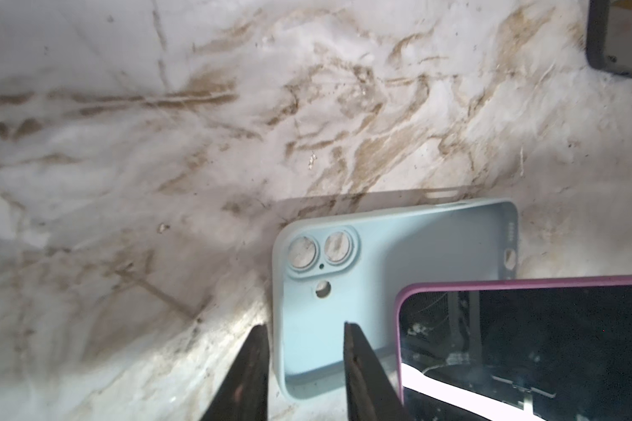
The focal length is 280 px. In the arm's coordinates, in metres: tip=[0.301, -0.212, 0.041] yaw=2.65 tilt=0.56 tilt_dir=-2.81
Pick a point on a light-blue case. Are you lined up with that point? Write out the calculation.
Light-blue case: at (369, 266)
Going straight down, the gripper lands at: (277, 303)
Gap right in the image ~ 0.046 m
Gap up in the image ~ 0.009 m
Image right, in the arm's axes = (cos(yaw), sin(yaw)) = (cos(2.65), sin(2.65)) = (-0.882, 0.472)
Image up, in the arm's axes = (-sin(yaw), cos(yaw)) = (-0.472, -0.882)
Move = gap right * image right + gap up * image up = 0.046 * (-0.882, 0.472) + 0.009 * (-0.472, -0.882) = (-0.045, 0.014) m
Target = tip + move = (0.301, -0.212) + (-0.045, 0.014) = (0.256, -0.198) m
Length of the move = sqrt((-0.045)**2 + 0.014**2) = 0.047 m
Lined up (within 0.02 m)? 0.047 >= 0.02, so no
